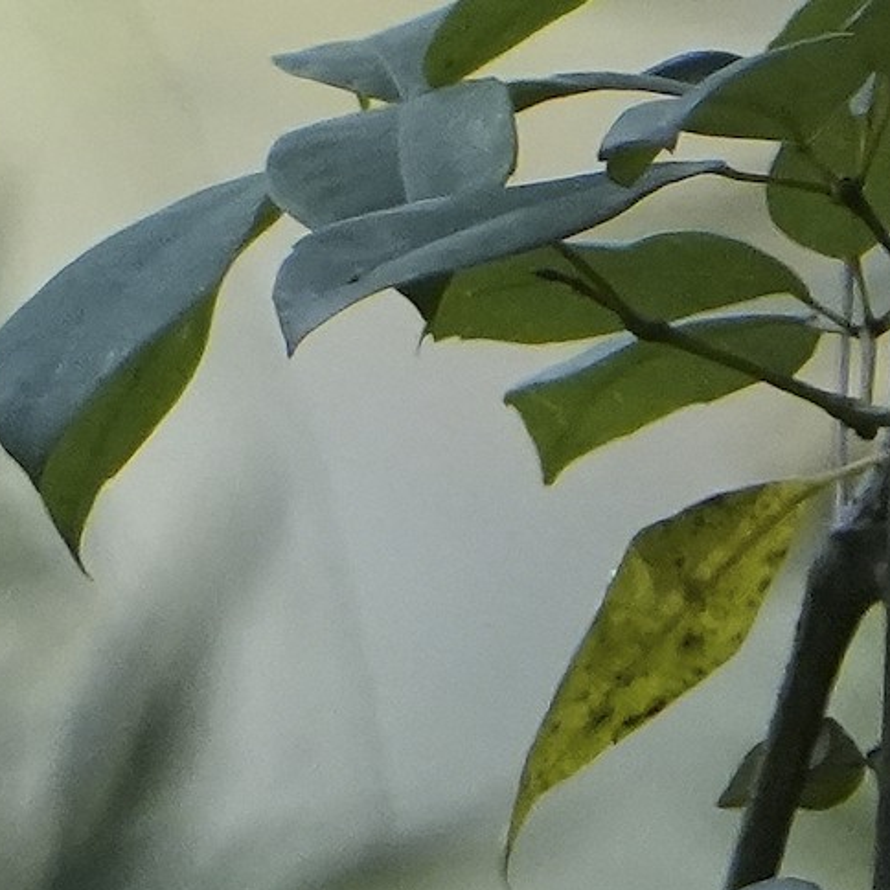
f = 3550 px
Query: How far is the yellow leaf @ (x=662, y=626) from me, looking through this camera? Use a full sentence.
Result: The z-distance from the camera to the yellow leaf @ (x=662, y=626) is 0.775 meters.
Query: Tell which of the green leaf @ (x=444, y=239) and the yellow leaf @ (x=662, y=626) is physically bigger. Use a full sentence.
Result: When sizing up the yellow leaf @ (x=662, y=626) and the green leaf @ (x=444, y=239), the larger one is the yellow leaf.
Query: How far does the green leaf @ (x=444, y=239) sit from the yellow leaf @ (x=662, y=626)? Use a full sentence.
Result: distance from the yellow leaf @ (x=662, y=626) to the green leaf @ (x=444, y=239) is roughly 0.195 meters
